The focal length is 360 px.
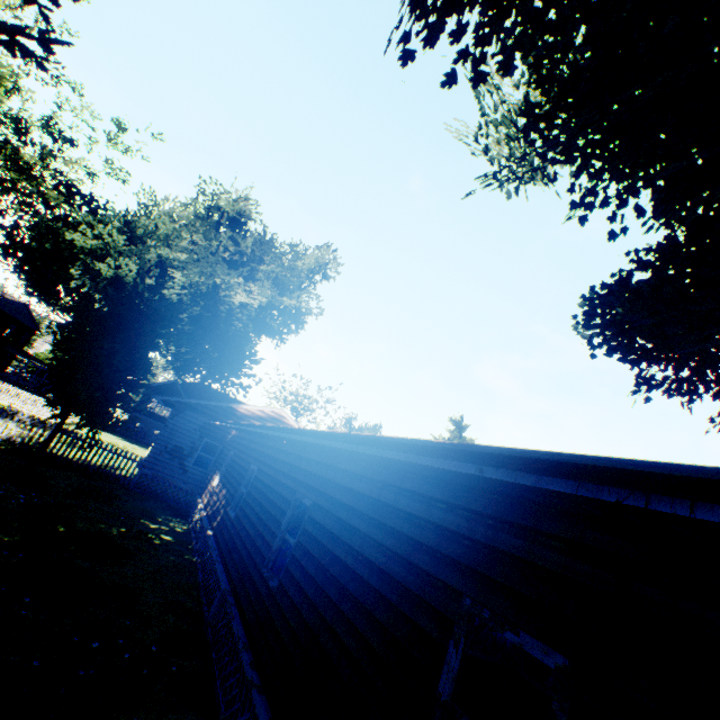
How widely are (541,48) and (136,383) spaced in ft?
48.9

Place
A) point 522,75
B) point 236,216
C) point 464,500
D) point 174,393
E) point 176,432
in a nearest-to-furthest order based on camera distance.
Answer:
point 464,500
point 522,75
point 176,432
point 236,216
point 174,393

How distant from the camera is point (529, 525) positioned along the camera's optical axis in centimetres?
309

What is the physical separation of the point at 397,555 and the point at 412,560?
0.91 feet

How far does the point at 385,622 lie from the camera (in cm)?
387

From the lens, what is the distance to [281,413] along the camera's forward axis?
71.0 ft

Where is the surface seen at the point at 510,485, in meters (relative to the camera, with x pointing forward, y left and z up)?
(2.10, -0.88, -0.73)

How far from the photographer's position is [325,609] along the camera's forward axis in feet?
15.9

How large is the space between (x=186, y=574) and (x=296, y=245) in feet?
131

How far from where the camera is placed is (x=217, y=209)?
39.0 m

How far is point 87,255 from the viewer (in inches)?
1202

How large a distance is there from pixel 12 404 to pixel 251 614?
31.1m

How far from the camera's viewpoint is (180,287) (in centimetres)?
3066

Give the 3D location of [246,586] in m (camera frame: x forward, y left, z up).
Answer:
(7.38, 2.32, -4.65)

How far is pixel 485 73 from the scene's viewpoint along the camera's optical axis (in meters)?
4.18

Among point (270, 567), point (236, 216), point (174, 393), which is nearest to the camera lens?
point (270, 567)

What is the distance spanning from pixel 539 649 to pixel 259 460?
10.1m

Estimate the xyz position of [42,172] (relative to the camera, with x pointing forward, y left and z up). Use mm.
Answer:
(30969, 27340, 16113)

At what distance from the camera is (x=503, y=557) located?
10.3ft

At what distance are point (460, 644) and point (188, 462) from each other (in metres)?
19.1

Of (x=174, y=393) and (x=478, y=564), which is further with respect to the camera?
(x=174, y=393)

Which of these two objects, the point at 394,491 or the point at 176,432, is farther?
the point at 176,432
